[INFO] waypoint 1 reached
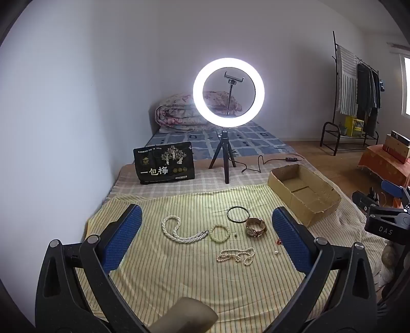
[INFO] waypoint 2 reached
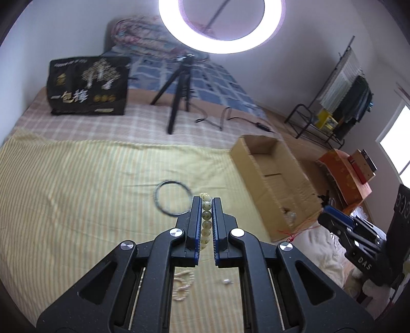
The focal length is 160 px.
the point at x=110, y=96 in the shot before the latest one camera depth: 578 millimeters
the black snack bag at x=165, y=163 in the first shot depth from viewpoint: 606 millimeters
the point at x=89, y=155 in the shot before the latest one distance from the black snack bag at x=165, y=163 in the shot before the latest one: 297 millimeters
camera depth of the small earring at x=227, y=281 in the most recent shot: 196 millimeters
